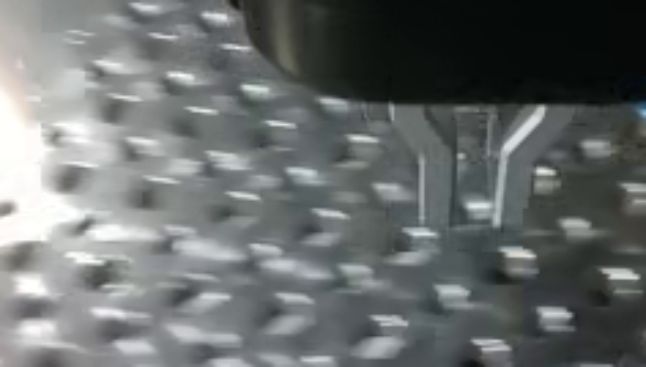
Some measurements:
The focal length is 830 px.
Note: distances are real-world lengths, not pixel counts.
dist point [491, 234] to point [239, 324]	54 millimeters.
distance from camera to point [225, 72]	207 millimeters.
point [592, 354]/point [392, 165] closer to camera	Point [592, 354].
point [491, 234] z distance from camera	168 millimeters.
